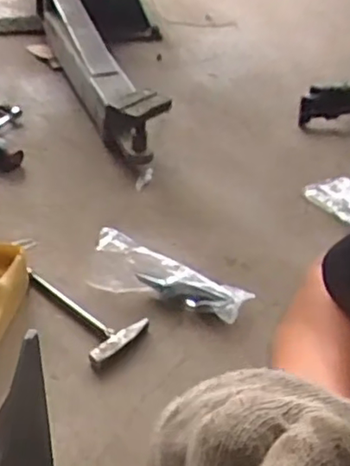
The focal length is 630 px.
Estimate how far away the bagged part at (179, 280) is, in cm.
114.1
